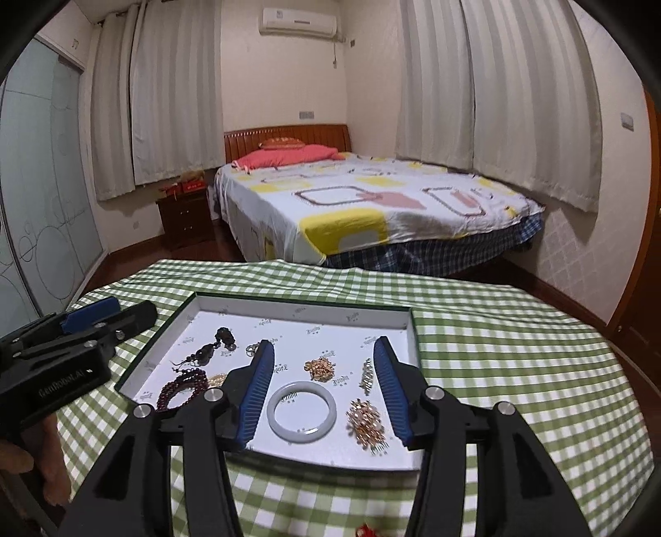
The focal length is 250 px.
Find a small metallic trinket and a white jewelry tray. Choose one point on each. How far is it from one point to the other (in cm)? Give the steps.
Small metallic trinket: pixel (320, 368), depth ≈ 28.2 cm
White jewelry tray: pixel (304, 332), depth ≈ 33.8 cm
Offset across the image ≈ 3.8 cm
Depth offset = 33.8 − 28.2 = 5.6 cm
Distance = √(offset across the image² + depth offset²) = √(3.8² + 5.6²) = 6.8 cm
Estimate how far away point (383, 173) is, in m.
1.22
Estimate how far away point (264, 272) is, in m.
0.50
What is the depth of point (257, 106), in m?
2.06
